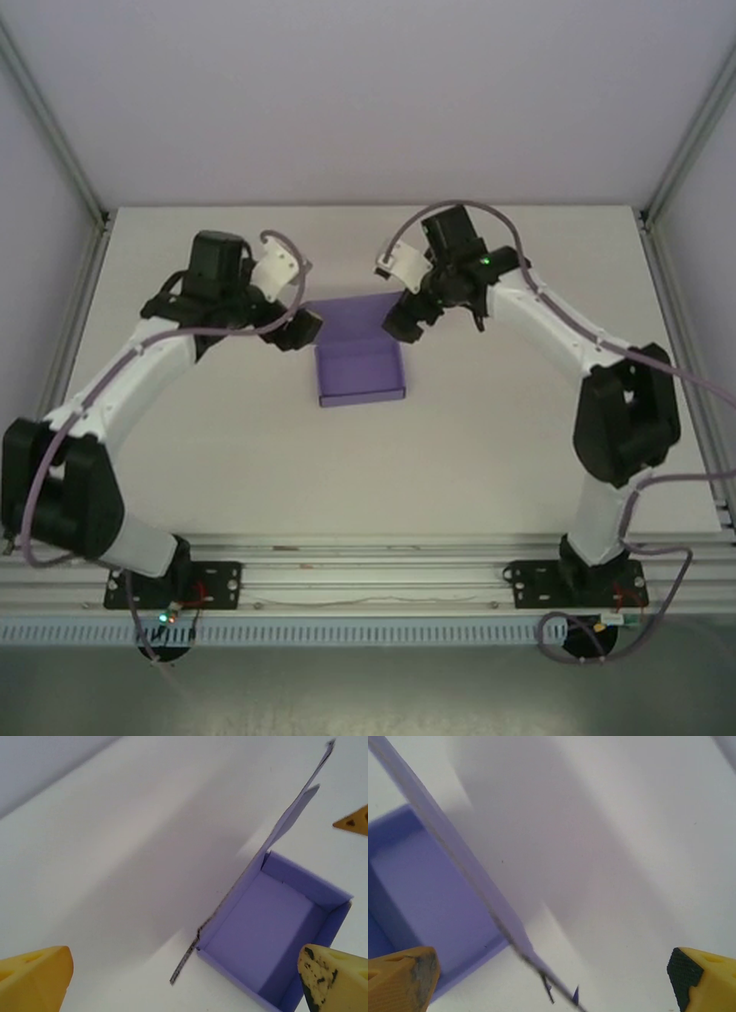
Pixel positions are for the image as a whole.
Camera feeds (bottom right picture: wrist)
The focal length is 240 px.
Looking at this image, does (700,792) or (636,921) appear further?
(700,792)

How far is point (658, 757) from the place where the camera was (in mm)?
312

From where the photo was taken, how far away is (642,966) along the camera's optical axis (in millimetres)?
257

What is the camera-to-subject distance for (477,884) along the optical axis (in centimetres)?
24.2

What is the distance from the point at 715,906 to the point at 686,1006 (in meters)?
0.254

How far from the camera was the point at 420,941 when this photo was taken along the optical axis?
0.223m

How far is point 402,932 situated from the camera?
22.2 cm

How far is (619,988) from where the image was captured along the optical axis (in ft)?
0.814

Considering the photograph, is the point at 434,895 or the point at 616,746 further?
the point at 616,746

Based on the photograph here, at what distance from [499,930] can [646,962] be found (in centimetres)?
16.4

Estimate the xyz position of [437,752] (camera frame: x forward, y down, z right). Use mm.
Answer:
(260, -137, -129)

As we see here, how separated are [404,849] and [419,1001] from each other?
0.196m

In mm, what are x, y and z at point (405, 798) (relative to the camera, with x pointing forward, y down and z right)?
(244, -79, -154)

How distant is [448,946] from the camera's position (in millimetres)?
227

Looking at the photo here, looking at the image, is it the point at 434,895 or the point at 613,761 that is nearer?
the point at 434,895

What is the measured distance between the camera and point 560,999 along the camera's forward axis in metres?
0.236

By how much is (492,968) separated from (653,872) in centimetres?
20.9
